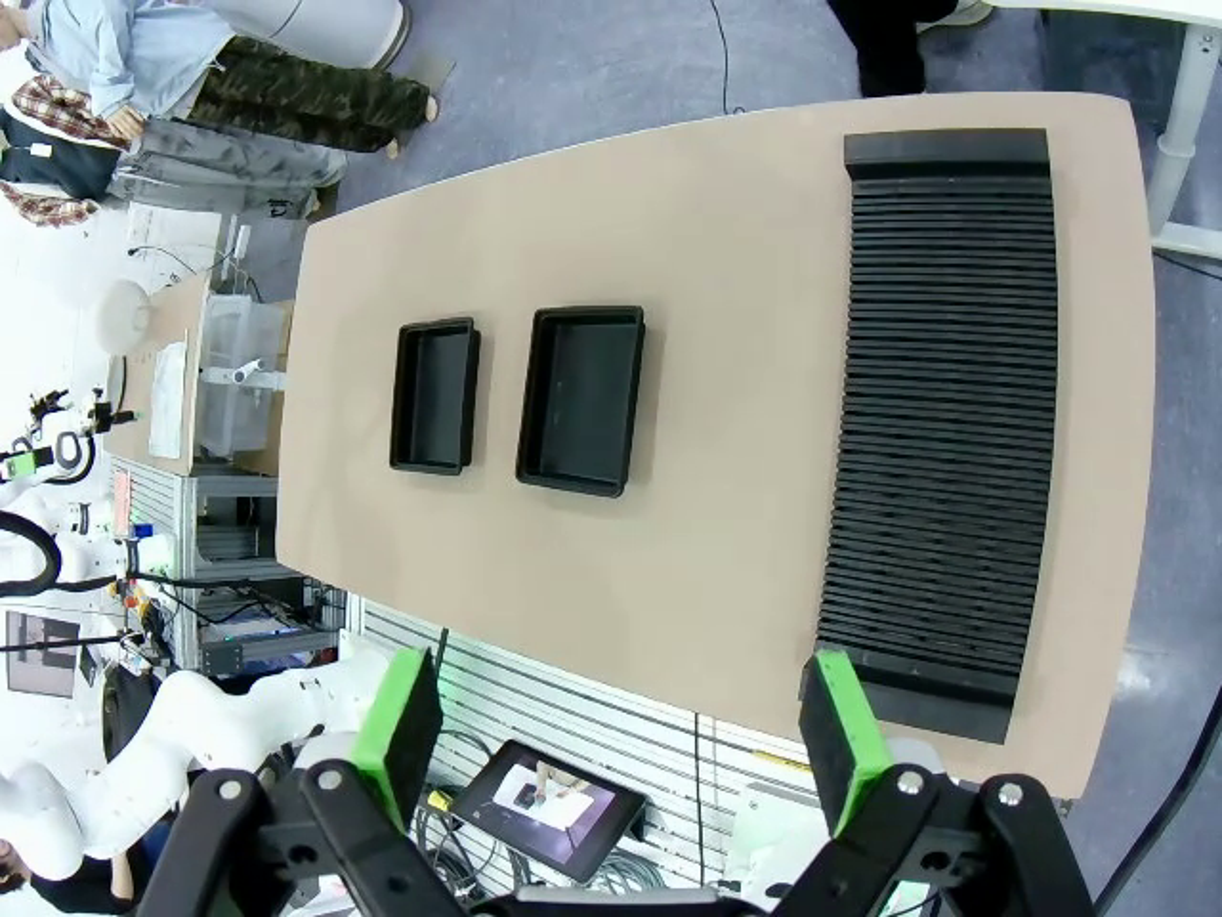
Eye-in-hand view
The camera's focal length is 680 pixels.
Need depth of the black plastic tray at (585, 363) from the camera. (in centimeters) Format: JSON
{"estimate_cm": 72.4}
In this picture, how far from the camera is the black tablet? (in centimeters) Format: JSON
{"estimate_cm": 82.0}
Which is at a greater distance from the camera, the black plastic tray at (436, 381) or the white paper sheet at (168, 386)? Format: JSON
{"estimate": "white paper sheet"}
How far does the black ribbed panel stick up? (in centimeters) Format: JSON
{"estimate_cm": 4.8}
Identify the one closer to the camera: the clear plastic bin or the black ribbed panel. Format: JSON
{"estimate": "black ribbed panel"}
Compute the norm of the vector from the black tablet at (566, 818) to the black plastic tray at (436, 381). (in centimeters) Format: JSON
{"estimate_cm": 59.6}
